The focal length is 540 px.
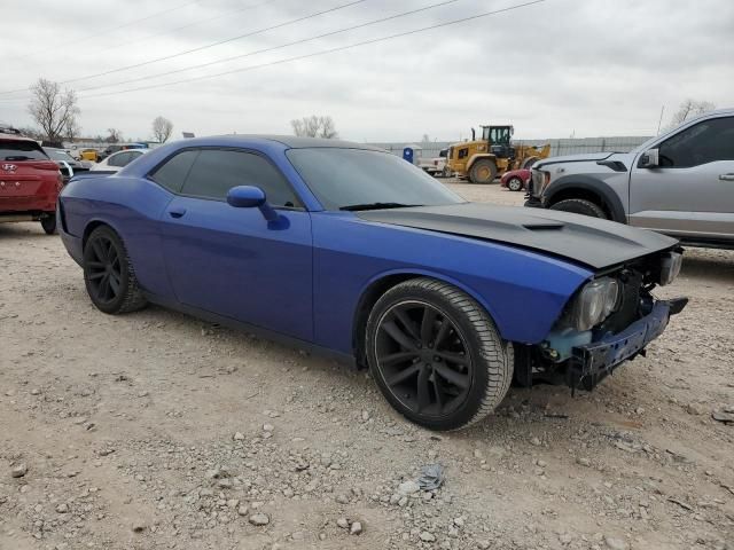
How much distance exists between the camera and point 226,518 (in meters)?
2.03

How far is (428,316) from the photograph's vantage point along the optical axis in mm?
2520

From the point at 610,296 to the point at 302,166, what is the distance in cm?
182

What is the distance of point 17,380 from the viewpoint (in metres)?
3.15

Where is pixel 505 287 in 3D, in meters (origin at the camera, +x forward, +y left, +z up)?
(2.27, -0.58, -0.05)

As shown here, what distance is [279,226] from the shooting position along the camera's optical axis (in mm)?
3035

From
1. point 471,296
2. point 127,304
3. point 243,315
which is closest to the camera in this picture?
point 471,296

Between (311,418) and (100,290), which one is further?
(100,290)

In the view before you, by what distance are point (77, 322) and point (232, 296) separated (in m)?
1.67

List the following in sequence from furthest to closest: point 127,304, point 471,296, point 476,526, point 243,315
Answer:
point 127,304, point 243,315, point 471,296, point 476,526

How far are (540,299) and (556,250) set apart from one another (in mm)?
295

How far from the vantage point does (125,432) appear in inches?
103

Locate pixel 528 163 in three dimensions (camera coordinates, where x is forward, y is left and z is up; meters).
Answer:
(26.45, -7.89, 5.48)

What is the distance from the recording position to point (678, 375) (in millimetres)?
3381

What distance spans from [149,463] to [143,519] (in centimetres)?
38

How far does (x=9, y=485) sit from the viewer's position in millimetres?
2186

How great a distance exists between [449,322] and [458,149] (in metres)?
25.8

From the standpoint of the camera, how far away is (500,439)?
260 centimetres

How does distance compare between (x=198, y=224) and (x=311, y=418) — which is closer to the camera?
(x=311, y=418)

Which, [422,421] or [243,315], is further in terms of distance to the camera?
[243,315]

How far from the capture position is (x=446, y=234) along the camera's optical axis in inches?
102

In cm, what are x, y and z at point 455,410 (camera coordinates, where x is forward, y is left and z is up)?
(248, -41, -62)

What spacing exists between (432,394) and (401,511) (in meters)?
0.67
